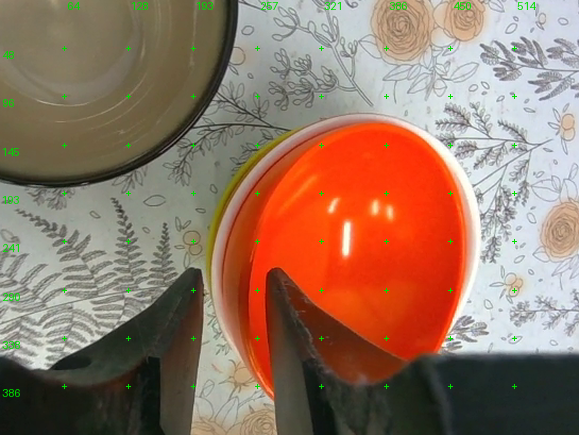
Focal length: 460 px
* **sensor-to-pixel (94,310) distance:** 0.219 m
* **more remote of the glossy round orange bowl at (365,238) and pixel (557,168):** Pixel (557,168)
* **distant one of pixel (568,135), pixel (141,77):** Pixel (568,135)
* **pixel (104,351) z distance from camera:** 0.078 m
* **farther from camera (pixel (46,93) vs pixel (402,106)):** Pixel (402,106)
